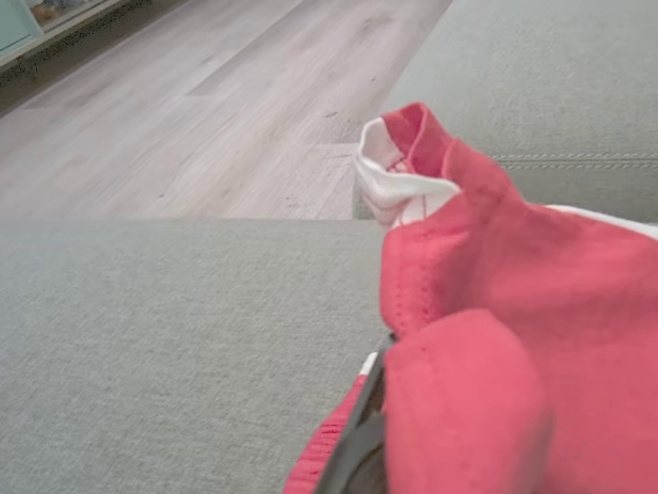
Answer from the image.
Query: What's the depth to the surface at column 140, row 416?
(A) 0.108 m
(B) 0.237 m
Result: (B) 0.237 m
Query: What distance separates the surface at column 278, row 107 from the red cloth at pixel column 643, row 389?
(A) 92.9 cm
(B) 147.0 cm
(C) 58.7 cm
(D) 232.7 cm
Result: (B) 147.0 cm
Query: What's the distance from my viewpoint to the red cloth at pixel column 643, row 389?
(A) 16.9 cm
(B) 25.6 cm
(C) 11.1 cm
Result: (C) 11.1 cm
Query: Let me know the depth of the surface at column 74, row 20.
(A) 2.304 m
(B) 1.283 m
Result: (A) 2.304 m
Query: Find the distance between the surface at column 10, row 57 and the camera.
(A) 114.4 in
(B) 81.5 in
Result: (B) 81.5 in
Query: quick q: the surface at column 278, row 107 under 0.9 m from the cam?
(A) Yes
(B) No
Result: (B) No
